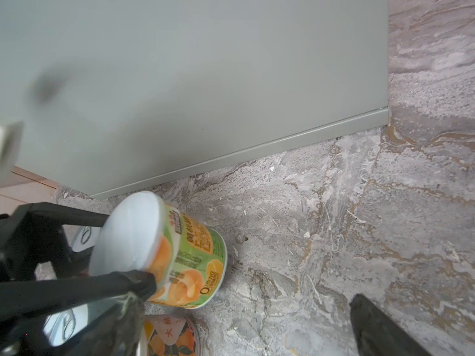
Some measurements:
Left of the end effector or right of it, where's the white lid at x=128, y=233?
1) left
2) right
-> 1
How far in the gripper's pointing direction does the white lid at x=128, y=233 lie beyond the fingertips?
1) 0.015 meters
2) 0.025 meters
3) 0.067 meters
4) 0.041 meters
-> 3
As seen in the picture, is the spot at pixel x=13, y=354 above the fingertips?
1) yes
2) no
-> 2
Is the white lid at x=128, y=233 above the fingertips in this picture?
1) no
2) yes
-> 2
